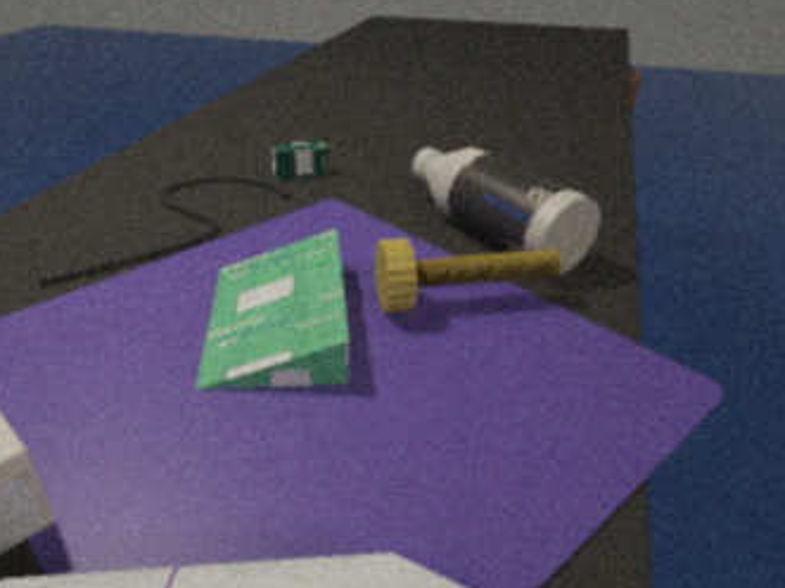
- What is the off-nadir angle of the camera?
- ~57 degrees
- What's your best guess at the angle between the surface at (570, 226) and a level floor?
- ~90 degrees
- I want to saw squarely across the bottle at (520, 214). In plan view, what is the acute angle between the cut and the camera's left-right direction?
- ~37 degrees
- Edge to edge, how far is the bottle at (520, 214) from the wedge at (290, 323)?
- ~10.8 cm
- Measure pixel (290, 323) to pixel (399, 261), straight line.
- ~7.9 cm
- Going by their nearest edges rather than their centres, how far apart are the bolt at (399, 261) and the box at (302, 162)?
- ~21.6 cm
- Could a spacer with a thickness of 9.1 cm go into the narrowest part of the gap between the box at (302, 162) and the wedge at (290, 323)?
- yes
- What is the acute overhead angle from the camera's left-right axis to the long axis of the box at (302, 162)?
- ~18 degrees
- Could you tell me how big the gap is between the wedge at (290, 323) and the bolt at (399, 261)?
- ~2.5 cm
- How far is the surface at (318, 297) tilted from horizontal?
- ~19 degrees
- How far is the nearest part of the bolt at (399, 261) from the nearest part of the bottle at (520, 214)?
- ~0.5 cm
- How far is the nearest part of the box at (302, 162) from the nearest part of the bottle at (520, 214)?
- ~9.5 cm
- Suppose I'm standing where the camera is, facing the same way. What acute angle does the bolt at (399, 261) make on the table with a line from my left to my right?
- ~12 degrees
